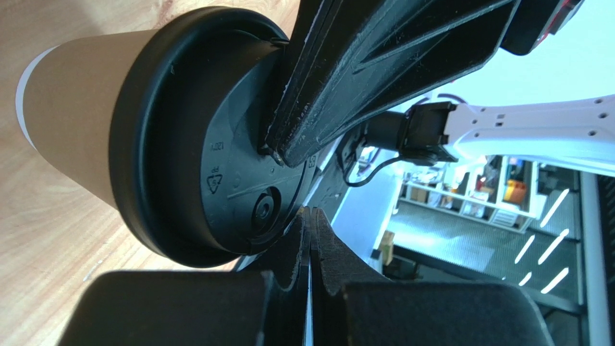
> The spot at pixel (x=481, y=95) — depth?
0.71 m.
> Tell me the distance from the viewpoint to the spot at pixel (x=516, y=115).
0.37 m.
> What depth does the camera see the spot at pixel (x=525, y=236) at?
3.85 m.
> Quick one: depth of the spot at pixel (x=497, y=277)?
3.80 m.
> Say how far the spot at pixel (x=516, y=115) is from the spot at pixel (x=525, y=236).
4.32 m.
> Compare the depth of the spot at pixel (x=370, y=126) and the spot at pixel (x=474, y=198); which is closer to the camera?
The spot at pixel (x=370, y=126).
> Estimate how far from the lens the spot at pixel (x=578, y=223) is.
3.70 m.
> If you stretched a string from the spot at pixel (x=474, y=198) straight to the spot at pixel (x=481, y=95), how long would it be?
3.71 m.
